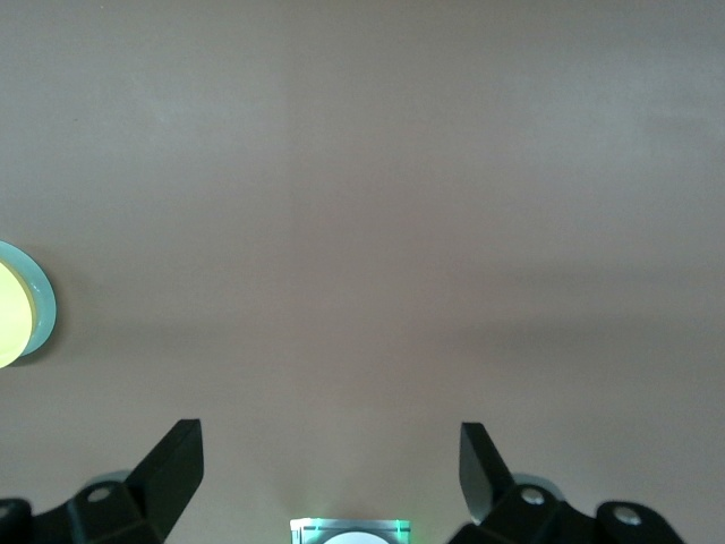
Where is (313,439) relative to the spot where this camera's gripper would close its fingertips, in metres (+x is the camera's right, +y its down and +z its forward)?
(-0.070, 0.196, 0.513)

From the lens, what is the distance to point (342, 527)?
28.15 inches

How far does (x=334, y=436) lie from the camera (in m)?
0.676

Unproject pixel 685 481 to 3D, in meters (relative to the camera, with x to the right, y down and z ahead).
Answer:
(0.505, 0.327, 0.685)

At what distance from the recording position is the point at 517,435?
2.203 feet

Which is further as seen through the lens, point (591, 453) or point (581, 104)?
point (591, 453)

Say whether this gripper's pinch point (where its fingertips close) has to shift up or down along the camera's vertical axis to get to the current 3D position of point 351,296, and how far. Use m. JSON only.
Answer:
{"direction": "up", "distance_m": 0.028}

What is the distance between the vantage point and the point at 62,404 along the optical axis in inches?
26.34

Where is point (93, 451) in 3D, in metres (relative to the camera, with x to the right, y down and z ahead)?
(-0.431, 0.282, 0.687)

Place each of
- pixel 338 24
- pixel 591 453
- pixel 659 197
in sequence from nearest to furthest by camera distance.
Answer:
1. pixel 338 24
2. pixel 659 197
3. pixel 591 453

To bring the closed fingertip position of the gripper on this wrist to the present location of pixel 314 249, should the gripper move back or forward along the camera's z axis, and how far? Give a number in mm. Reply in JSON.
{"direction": "forward", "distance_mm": 445}

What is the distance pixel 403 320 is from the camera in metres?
0.631

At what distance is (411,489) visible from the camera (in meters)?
0.696

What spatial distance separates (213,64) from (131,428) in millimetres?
551

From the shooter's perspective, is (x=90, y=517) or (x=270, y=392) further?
(x=270, y=392)

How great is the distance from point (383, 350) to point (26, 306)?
1.624 feet

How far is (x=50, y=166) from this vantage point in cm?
58.8

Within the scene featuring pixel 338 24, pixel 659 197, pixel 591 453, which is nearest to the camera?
pixel 338 24

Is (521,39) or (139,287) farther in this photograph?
(139,287)

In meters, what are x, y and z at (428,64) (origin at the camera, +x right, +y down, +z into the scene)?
(0.080, -0.266, 0.553)

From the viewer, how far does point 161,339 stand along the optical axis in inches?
25.33

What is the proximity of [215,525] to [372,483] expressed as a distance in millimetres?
270

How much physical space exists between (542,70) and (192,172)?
0.475 m

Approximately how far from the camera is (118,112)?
571mm

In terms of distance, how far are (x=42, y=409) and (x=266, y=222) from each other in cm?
46.6

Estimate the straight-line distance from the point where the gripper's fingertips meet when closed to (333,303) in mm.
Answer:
464

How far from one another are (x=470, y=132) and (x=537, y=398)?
0.401 metres
